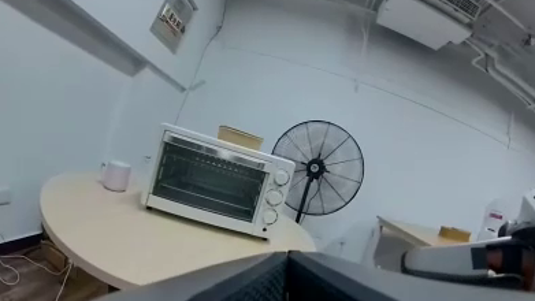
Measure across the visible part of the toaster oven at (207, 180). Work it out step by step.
True size ≈ 40.6 cm
Edges: (153, 165), (283, 203)
Apparent size = √((283 − 153)² + (203 − 165)²) = 135 px
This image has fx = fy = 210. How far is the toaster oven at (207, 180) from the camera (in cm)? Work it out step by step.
Distance from the camera = focal length × true size / apparent size = 210 × 40.6 / 135 = 63.2 cm
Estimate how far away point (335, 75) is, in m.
2.197
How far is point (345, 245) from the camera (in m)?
2.091
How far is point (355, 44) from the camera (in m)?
2.220
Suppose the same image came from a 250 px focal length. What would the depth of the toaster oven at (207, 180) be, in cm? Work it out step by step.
Distance from the camera = focal length × true size / apparent size = 250 × 40.6 / 135 = 75.2 cm
